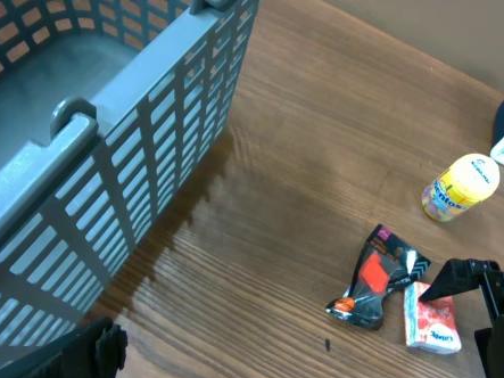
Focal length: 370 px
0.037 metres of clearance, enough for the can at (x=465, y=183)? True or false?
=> False.
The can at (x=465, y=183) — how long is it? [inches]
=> About 4.1 inches.
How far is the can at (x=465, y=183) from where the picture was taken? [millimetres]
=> About 438 millimetres.
